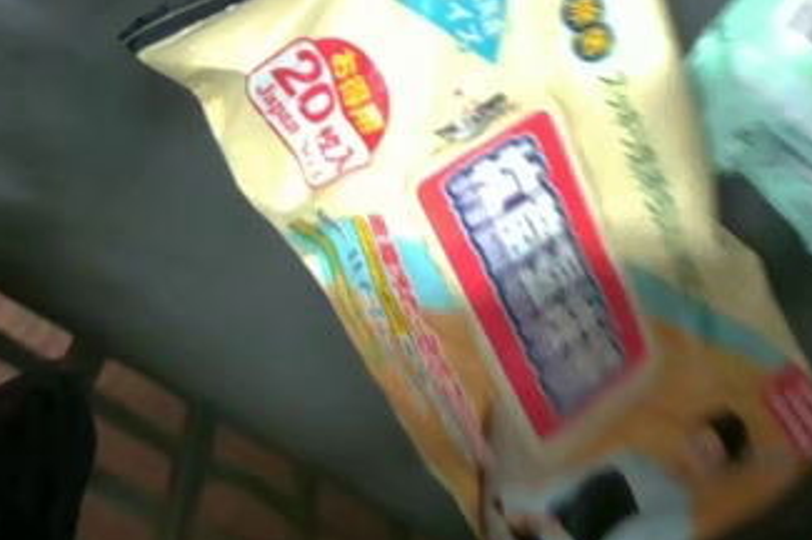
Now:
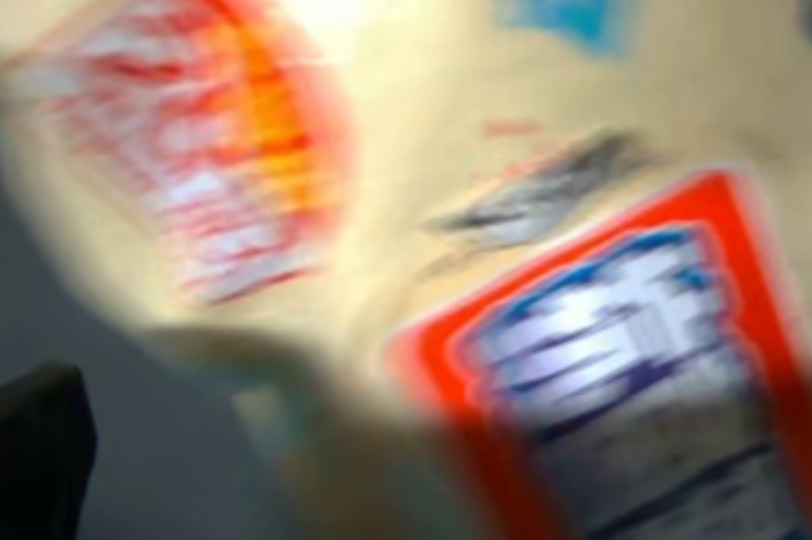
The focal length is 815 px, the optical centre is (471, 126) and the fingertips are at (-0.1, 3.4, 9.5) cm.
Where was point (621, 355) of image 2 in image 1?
[507, 190]
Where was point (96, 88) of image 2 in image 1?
[277, 83]
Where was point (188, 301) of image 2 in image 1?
[314, 183]
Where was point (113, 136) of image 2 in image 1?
[281, 107]
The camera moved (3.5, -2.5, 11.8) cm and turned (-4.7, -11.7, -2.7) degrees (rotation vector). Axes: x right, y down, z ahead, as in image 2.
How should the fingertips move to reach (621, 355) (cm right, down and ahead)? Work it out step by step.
In image 1: (507, 190)
Lens distortion: small
Corrected for the turn = (507, 190) rotated by (4.7, 11.7, 2.7) degrees = (676, 129)
Shift in y = 129 - 355 = -226 px
Pixels from centre = 129 - 126 = 3 px
Depth = (focal length × move down - pixels from centre × move ahead) / shift = (815 × (-2.5) - 3 × 11.8) / (-226) = (-2037.5 - 35.4) / (-226) = -2072.9 / (-226) = 9.2 cm
Right of the camera = (x - centre x) × depth / focal length = (621 - 471) × 9.2 / 815 = 1.7 cm
Down from the camera = (y - centre y) × depth / focal length = (355 - 126) × 9.2 / 815 = 2.6 cm
From the fingertips = (right, down, depth) - fingertips = (1.7, 2.6, 9.2) - (-0.1, 3.4, 9.5) = (1.8, -0.8, -0.3) cm
Between the fingers? yes
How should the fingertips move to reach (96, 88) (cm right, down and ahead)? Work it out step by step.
In image 1: (277, 83)
Lens distortion: small
Corrected for the turn = (277, 83) rotated by (4.7, 11.7, 2.7) degrees = (450, 12)
Shift in x = 450 - 96 = 354 px
Pixels from centre = 450 - 471 = -21 px
Depth = (focal length × move right - pixels from centre × move ahead) / shift = (815 × 3.5 - (-21) × 11.8) / 354 = (2852.5 - (-247.8)) / 354 = 3100.3 / 354 = 8.8 cm
Right of the camera = (x - centre x) × depth / focal length = (96 - 471) × 8.8 / 815 = -4.0 cm
Down from the camera = (y - centre y) × depth / focal length = (88 - 126) × 8.8 / 815 = -0.4 cm
From the fingertips = (right, down, depth) - fingertips = (-4.0, -0.4, 8.8) - (-0.1, 3.4, 9.5) = (-3.9, -3.8, -0.7) cm
Between the fingers? no
